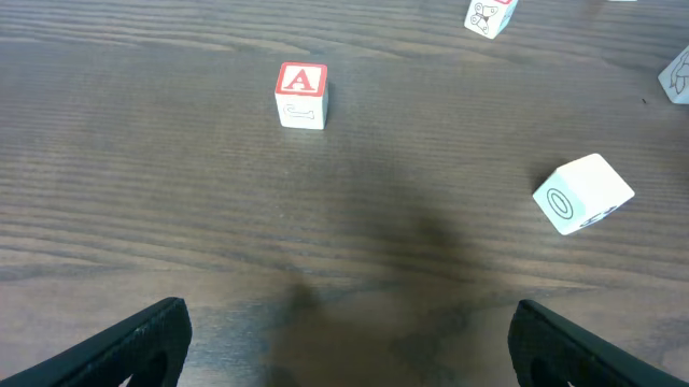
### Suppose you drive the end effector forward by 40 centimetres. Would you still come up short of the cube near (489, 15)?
No.

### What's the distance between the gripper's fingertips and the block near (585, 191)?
15.7 centimetres.

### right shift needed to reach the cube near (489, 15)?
Yes.

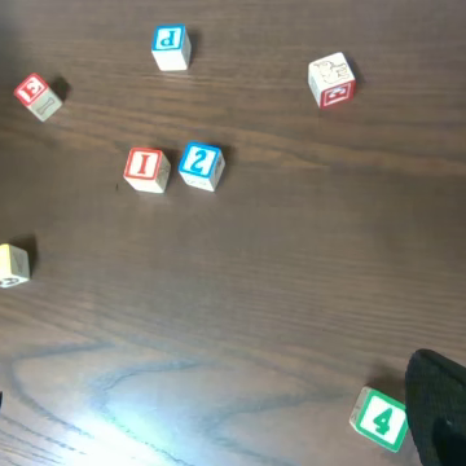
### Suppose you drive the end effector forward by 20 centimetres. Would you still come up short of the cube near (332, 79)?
Yes.

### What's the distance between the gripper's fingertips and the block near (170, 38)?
37.9 centimetres.

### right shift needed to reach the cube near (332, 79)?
Yes.

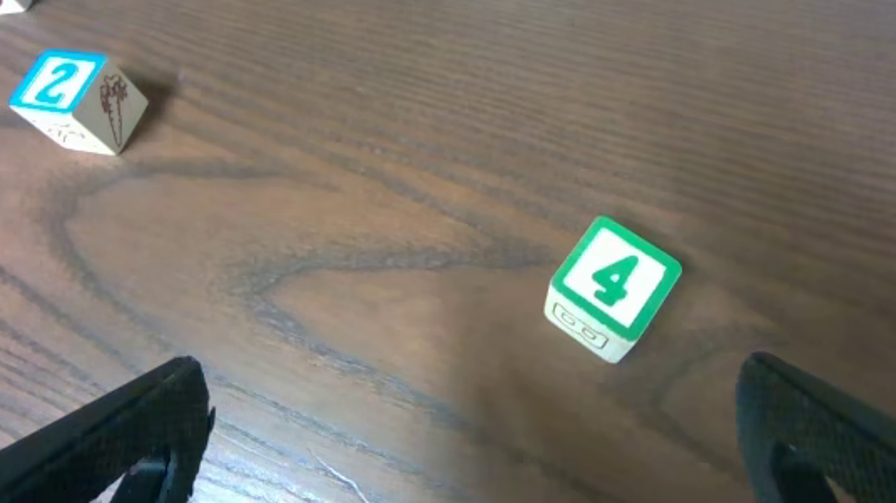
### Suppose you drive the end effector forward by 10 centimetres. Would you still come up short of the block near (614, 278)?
No.

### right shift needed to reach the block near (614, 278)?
Yes.

